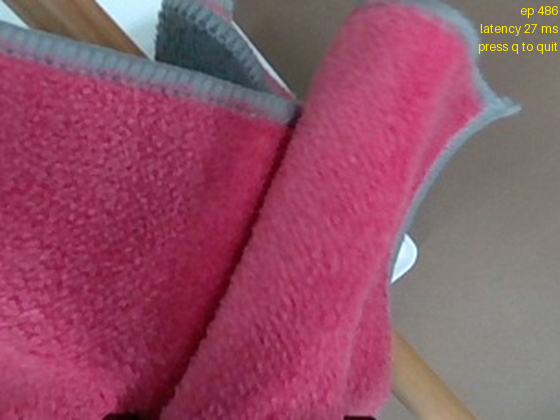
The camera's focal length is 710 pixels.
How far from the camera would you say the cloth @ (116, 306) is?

About 0.146m

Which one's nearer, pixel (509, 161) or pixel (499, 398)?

Pixel (509, 161)

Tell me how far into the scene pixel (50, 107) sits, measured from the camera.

About 0.135m

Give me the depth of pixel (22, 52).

About 0.131m

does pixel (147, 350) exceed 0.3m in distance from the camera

No

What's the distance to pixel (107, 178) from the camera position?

About 0.140m

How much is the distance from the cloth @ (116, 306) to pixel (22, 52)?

About 0.053m

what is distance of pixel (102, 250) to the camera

About 0.143m

